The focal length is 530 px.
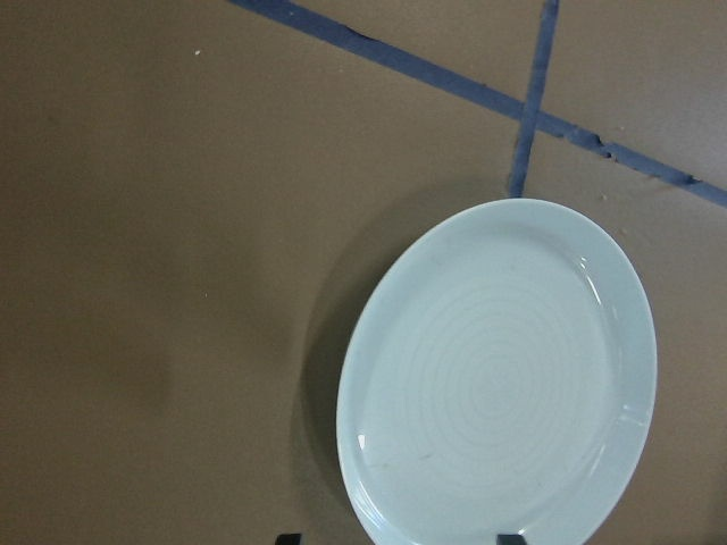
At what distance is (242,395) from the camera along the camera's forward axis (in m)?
0.216

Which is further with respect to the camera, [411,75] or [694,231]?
[694,231]

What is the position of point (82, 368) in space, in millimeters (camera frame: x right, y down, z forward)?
(-102, 34, 192)

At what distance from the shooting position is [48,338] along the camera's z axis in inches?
7.36

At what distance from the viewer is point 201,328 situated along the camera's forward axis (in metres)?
0.208

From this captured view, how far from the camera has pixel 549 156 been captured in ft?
0.903

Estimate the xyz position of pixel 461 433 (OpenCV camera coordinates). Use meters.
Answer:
(0.048, 0.077, 0.260)

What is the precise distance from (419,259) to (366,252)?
0.078 feet

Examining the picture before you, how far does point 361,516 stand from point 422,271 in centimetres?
10.8

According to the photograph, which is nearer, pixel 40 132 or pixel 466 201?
pixel 40 132

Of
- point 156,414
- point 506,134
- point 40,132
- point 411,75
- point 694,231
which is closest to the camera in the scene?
point 40,132

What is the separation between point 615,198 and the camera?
29.7 centimetres

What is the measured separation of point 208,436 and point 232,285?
0.061m

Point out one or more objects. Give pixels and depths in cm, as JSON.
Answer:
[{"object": "plate", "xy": [501, 375], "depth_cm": 26.8}]

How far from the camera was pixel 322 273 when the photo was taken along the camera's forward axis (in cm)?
22.7

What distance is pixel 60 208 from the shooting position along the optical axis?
18.6cm

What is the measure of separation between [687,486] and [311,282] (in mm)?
289

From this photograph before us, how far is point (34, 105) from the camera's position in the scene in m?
0.181
